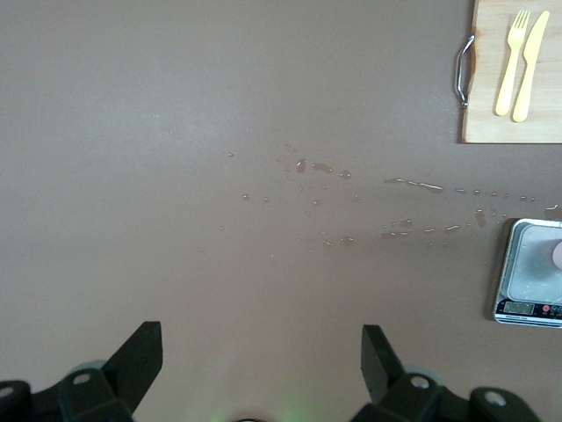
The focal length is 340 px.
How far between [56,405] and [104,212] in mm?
597

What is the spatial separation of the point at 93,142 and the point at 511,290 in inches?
31.42

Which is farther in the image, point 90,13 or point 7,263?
point 7,263

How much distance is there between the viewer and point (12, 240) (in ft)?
2.101

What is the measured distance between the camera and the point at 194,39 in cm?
57.0

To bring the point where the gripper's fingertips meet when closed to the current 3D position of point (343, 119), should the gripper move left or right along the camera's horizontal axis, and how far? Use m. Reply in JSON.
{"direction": "right", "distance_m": 0.115}

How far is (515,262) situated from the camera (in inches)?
23.65

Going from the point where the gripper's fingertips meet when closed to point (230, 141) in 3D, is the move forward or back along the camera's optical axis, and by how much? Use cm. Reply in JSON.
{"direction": "forward", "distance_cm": 43.8}

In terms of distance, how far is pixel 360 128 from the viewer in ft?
1.957

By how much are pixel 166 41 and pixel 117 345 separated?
22.88 inches

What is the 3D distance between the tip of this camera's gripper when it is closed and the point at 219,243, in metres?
0.488

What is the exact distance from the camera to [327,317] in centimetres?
66.5

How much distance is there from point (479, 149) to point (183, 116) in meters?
0.526

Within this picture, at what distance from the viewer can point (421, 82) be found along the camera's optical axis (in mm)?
580

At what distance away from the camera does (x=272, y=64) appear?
1.894ft

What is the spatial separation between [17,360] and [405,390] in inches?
33.81

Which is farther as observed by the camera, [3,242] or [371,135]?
[3,242]

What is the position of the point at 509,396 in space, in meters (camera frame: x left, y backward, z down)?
(-0.064, -0.095, 0.051)

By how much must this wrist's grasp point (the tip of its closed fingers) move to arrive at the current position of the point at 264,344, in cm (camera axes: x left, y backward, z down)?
(2.8, -51.3, 19.6)

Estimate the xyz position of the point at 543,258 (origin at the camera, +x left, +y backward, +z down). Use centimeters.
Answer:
(-46.0, -59.7, 7.8)

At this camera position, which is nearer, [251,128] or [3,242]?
[251,128]

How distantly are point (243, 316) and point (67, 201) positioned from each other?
394 millimetres

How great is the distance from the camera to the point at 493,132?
0.580 metres

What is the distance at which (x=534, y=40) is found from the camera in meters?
0.546

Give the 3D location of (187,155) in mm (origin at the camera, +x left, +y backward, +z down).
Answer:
(172, -608, -106)
